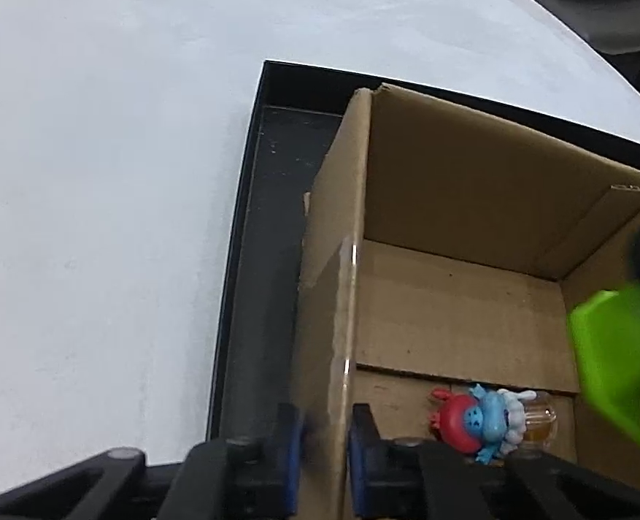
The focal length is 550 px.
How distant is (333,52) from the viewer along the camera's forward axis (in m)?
0.37

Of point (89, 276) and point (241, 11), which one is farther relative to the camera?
point (241, 11)

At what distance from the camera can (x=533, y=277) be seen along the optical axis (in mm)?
272

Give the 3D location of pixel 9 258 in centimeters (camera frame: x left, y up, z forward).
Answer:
(15.6, 0.2, 24.2)

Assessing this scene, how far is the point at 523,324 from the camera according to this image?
25.5 centimetres

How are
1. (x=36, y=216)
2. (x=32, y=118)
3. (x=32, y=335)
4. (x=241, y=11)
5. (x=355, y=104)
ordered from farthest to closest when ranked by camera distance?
(x=241, y=11) → (x=32, y=118) → (x=36, y=216) → (x=32, y=335) → (x=355, y=104)

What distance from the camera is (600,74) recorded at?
418 millimetres

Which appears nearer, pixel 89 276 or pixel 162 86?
pixel 89 276

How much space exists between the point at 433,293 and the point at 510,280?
0.152 ft

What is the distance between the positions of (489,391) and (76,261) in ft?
0.67

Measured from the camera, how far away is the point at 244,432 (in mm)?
217

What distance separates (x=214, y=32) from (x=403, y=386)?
27.6cm

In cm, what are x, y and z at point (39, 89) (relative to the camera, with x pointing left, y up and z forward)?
(18.1, 11.2, 30.6)

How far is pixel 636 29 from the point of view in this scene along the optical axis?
570mm

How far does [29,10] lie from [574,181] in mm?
397

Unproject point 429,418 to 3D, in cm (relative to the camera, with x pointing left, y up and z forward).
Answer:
(-4.8, -6.9, 22.6)

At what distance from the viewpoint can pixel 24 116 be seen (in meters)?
0.29

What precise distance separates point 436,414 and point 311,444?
103 mm

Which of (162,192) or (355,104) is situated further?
(162,192)

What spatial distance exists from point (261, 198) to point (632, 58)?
0.56 m

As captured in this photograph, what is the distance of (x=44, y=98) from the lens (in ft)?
0.99

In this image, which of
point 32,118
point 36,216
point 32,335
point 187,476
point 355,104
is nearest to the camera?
point 187,476

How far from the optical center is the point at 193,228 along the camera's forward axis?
0.27m
